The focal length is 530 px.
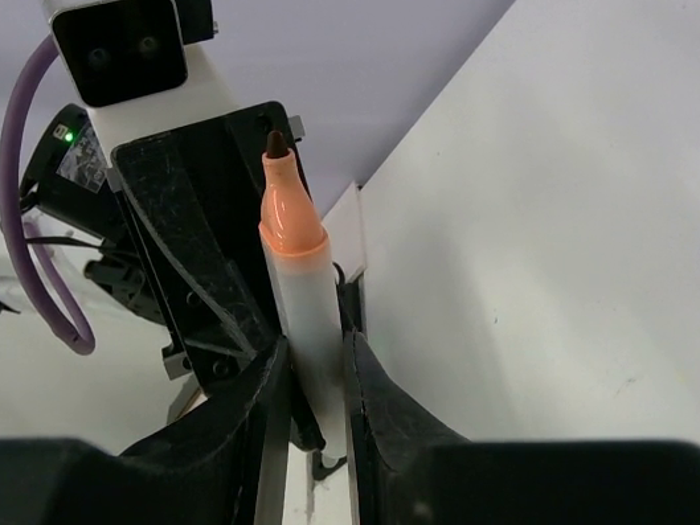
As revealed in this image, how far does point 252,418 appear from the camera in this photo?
0.288 ft

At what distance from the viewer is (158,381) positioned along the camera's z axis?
0.92 m

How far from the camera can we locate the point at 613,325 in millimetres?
268

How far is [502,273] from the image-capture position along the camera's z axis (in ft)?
1.19

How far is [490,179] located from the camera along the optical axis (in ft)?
1.43

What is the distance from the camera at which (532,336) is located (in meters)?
0.31

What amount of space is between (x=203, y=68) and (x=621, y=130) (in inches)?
10.10

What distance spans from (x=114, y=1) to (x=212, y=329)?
0.12 meters

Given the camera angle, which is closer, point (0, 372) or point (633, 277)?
point (633, 277)

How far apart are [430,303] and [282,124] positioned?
261 millimetres

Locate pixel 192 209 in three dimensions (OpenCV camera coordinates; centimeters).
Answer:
(-5.3, -1.8, 17.7)

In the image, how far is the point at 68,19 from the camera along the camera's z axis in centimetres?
17.2

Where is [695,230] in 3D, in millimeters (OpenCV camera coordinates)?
(166, -15, 254)

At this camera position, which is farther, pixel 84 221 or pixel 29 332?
pixel 29 332

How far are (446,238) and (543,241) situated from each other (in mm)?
116

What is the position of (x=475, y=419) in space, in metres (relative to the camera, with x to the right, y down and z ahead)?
(0.077, 0.096, 0.319)

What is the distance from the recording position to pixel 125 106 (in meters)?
0.20

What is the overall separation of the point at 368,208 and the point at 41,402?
697 millimetres

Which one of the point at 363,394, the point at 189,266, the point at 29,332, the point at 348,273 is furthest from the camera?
the point at 29,332

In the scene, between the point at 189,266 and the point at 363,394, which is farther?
the point at 189,266

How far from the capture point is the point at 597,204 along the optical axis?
1.042ft

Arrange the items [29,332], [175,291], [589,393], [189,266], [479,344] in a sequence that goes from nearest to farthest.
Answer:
[189,266]
[175,291]
[589,393]
[479,344]
[29,332]

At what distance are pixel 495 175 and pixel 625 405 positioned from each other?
0.23m
